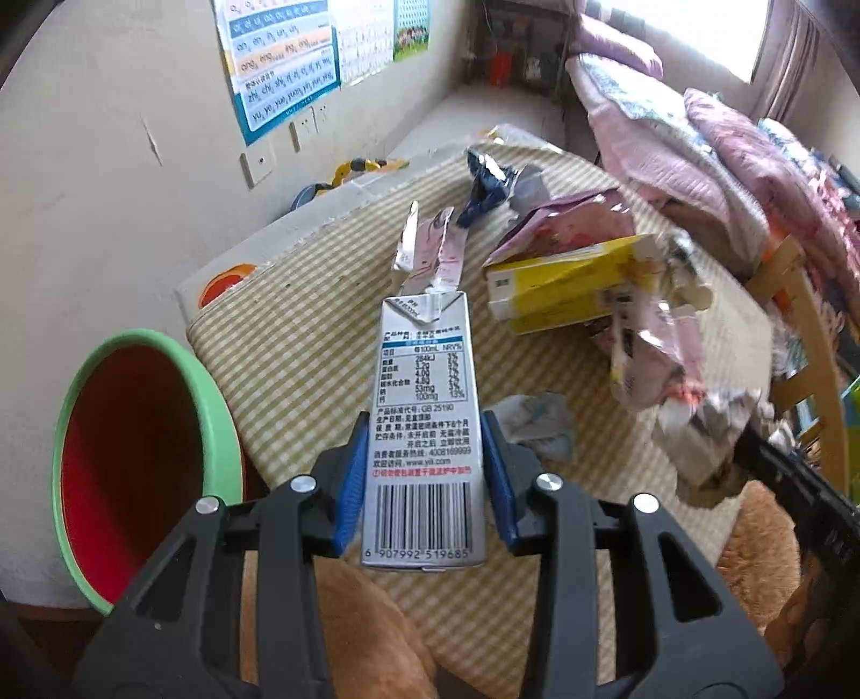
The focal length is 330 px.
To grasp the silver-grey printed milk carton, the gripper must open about 3.7 centimetres.
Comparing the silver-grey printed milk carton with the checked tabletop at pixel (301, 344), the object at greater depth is the checked tabletop.
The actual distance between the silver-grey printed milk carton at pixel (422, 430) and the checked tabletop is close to 16.6 centimetres.
